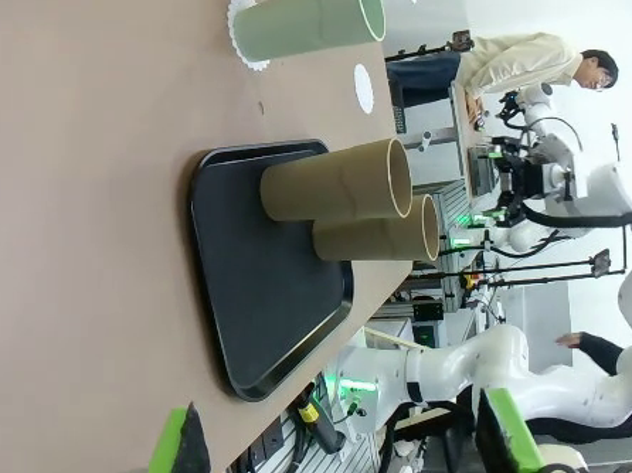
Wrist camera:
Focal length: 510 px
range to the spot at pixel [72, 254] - 13.6 in
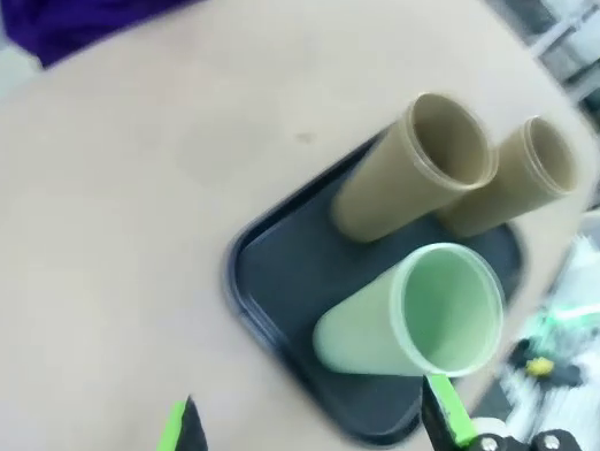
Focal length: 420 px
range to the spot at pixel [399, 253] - 17.3 in
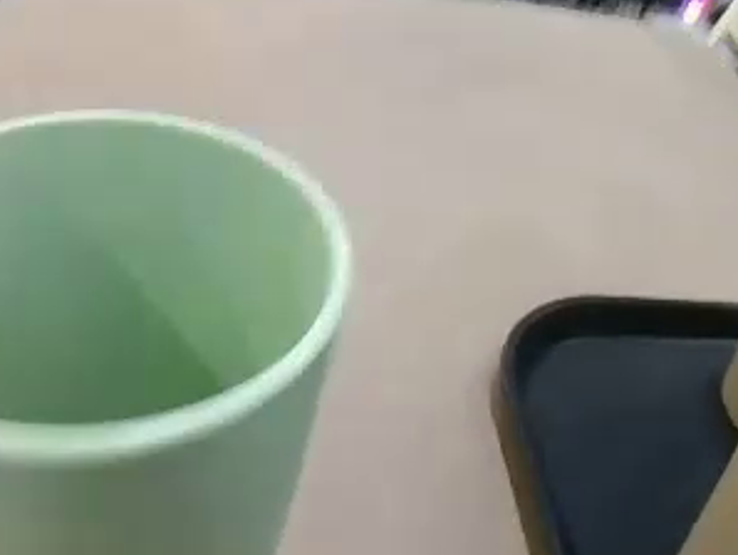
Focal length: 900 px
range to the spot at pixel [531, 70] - 24.3 in
